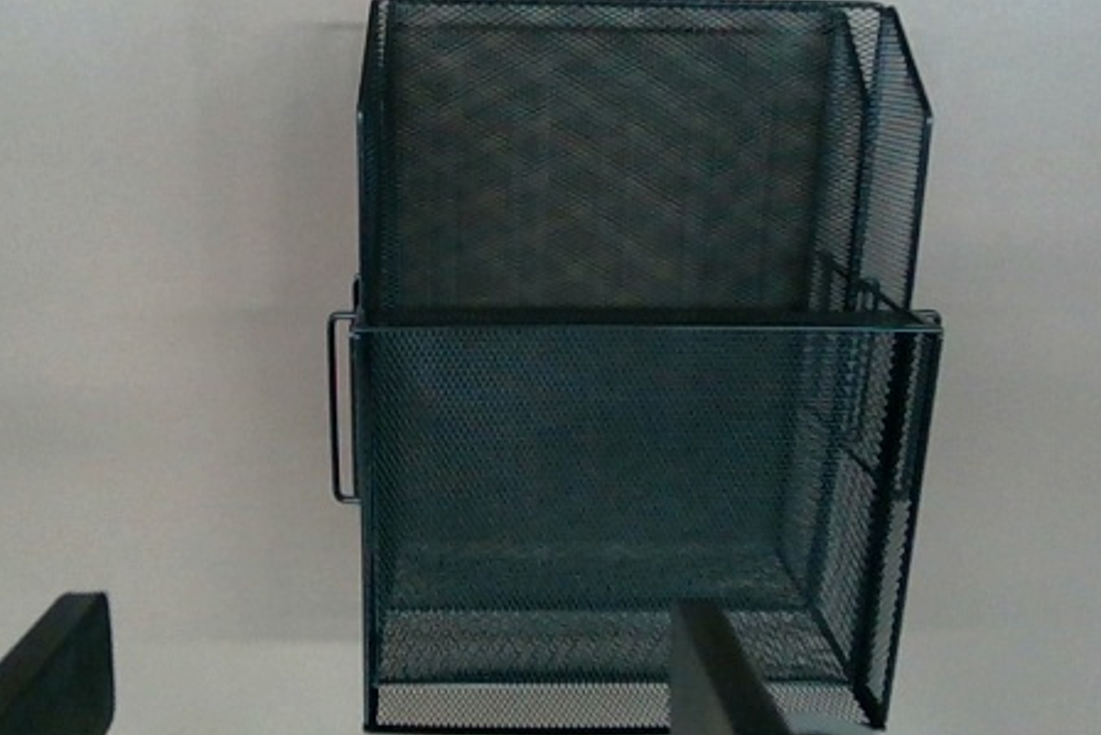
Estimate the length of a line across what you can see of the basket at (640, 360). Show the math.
Real size ≈ 36.5 cm
Edges: (635, 1), (635, 731)
Apparent size = 731 − 1 = 730 px
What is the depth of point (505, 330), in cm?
38.6
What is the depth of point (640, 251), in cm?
53.6
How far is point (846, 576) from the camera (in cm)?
47.0
